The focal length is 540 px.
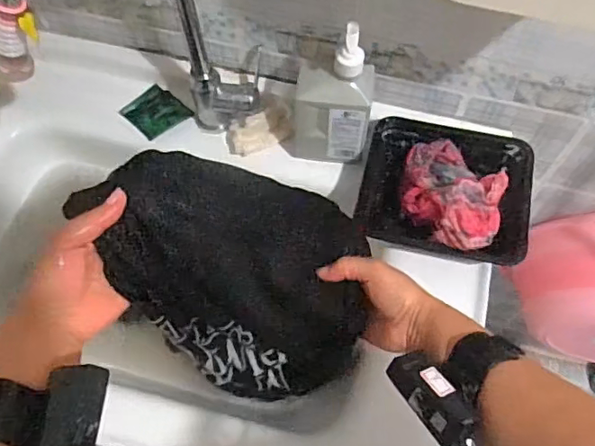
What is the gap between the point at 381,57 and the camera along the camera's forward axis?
0.67 metres

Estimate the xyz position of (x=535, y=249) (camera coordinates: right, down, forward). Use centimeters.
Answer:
(38.8, 4.3, 88.0)

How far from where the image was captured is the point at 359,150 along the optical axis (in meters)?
0.68

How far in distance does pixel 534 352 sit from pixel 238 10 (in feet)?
3.57

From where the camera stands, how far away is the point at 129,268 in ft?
1.40

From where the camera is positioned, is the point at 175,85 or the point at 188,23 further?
the point at 175,85

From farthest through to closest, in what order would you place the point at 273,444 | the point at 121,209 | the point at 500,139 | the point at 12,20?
the point at 500,139, the point at 273,444, the point at 12,20, the point at 121,209

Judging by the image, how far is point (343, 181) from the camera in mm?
699

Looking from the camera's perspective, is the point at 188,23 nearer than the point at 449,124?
Yes

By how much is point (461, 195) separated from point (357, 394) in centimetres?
24.9

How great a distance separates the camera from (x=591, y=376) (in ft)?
4.38

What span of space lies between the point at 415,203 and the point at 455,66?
175mm

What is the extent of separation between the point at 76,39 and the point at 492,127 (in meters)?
0.59

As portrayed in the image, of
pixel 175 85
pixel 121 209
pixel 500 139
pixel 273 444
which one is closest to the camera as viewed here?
pixel 121 209

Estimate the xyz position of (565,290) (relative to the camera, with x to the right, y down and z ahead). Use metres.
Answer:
(0.438, 0.111, 0.880)

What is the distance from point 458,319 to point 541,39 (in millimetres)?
337

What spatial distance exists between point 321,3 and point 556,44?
26.5 centimetres

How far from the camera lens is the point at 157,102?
0.75m

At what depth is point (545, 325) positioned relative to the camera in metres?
0.91

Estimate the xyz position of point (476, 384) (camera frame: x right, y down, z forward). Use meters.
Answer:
(0.131, 0.118, 0.393)

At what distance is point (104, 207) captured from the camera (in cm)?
39.2

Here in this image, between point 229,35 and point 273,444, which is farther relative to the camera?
point 229,35

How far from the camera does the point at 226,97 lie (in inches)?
27.29
